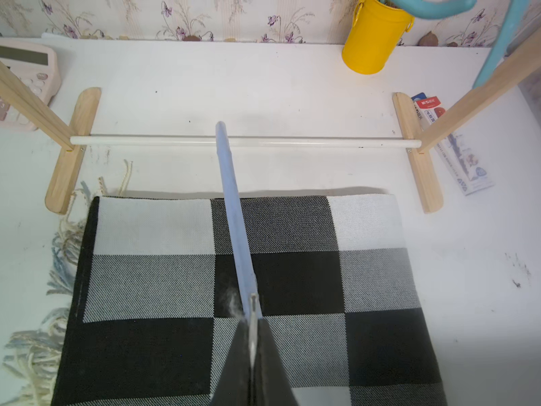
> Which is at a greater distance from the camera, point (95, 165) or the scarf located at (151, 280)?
point (95, 165)
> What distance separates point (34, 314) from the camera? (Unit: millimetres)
277 millimetres
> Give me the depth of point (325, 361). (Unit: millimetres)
284 millimetres
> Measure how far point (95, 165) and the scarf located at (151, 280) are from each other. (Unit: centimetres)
21.1 centimetres
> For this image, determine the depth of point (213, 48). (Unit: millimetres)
458 millimetres
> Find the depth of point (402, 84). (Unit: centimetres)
47.6 centimetres
